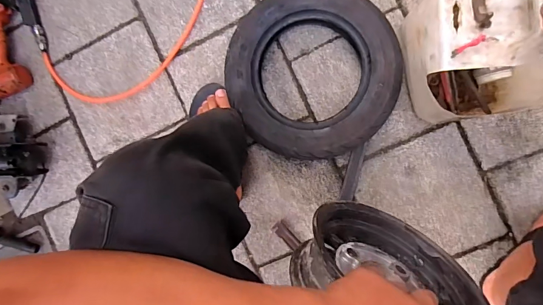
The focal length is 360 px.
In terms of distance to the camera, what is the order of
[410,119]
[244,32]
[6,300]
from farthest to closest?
[410,119] → [244,32] → [6,300]

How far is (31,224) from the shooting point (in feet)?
2.902

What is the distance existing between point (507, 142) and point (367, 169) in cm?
26.9

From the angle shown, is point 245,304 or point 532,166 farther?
point 532,166

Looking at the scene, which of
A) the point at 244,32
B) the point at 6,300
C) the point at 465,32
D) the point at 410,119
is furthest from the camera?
the point at 410,119

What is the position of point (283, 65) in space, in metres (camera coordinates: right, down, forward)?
(0.024, -0.185, 0.759)

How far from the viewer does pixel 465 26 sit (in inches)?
19.12

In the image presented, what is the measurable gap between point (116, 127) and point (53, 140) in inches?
6.43

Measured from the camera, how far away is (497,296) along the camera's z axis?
2.348 ft

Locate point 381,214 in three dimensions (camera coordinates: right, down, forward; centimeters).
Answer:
(15.7, 8.9, 54.0)

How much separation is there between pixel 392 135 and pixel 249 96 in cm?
30.3

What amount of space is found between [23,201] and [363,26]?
2.748 ft

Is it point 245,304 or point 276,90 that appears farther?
point 276,90

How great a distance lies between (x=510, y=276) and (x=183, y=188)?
0.652 metres

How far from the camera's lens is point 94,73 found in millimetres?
795

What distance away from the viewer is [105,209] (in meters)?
0.286

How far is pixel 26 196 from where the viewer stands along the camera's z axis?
0.824 m

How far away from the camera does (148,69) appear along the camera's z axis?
78.5 centimetres

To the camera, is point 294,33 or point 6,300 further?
point 294,33

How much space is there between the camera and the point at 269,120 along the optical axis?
683 mm

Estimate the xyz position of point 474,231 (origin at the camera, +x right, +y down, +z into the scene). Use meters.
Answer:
(0.402, 0.156, 0.756)

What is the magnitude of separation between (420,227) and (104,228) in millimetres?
655

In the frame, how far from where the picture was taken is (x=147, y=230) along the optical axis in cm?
28.6
